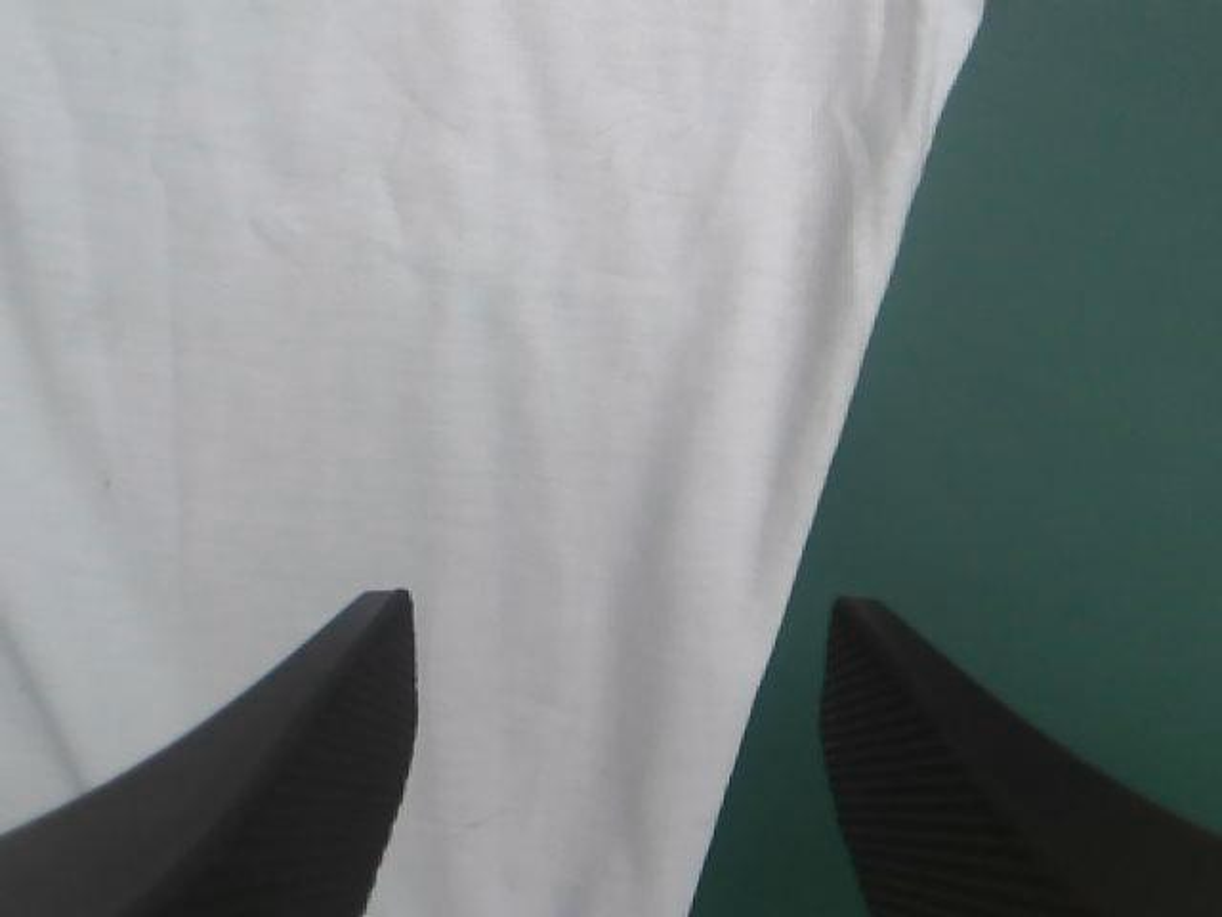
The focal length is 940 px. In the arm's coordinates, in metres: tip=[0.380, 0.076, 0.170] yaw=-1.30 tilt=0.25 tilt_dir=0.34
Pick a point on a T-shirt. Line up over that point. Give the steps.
T-shirt: at (472, 304)
Spot straight below the gripper: (621, 516)
Offset right in the image: about -0.032 m
Offset up in the image: about 0.046 m
Image right, in the arm's axes = (cos(yaw), sin(yaw)) = (cos(-1.30), sin(-1.30)) = (0.267, -0.964)
Image up, in the arm's axes = (-sin(yaw), cos(yaw)) = (0.964, 0.267)
Move = offset right * image right + offset up * image up = -0.032 * (0.267, -0.964) + 0.046 * (0.964, 0.267) = (0.036, 0.043) m
New position = tip + move = (0.380, 0.076) + (0.036, 0.043) = (0.416, 0.119) m
Length of the move = sqrt(0.036^2 + 0.043^2) = 0.056 m
Lined up to begin with (within 0.02 m)? 0.056 >= 0.02, so no
